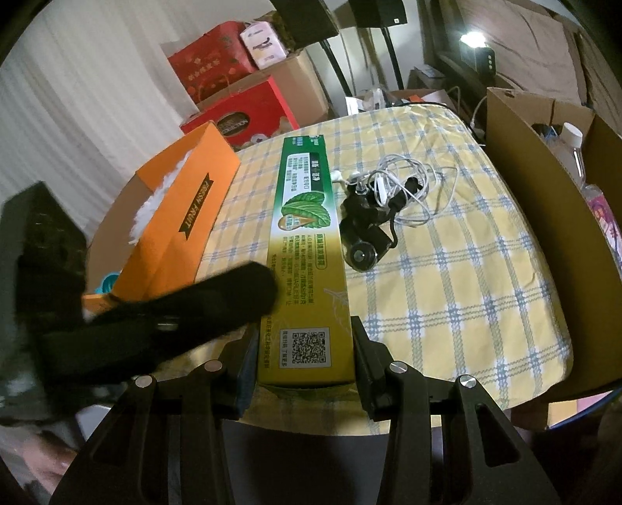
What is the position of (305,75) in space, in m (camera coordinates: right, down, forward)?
(-0.013, -0.529, 0.574)

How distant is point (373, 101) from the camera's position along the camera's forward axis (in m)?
0.580

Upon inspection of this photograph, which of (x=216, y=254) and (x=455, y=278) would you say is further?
(x=216, y=254)

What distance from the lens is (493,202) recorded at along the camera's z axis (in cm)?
17.1

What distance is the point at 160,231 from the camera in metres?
0.202

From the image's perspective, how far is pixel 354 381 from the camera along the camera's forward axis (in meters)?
0.086

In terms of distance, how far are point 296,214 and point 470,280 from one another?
13.3 cm

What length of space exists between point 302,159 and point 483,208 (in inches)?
6.57

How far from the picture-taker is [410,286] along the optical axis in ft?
0.538

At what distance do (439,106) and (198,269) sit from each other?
0.414 meters

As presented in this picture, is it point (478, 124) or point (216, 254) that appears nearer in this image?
point (216, 254)

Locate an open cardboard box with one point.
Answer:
(545,218)

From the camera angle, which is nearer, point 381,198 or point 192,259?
point 381,198

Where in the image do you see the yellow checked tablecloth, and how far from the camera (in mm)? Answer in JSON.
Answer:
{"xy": [466, 280], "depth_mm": 148}

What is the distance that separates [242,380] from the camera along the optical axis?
71mm

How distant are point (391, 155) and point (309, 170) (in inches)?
5.15

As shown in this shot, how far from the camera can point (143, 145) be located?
0.429 m

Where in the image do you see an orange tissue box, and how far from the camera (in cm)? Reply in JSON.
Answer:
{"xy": [183, 210], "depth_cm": 23.5}

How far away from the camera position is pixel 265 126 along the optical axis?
2.067ft

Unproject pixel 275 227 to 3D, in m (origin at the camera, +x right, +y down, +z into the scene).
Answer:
(-0.021, -0.015, 0.143)
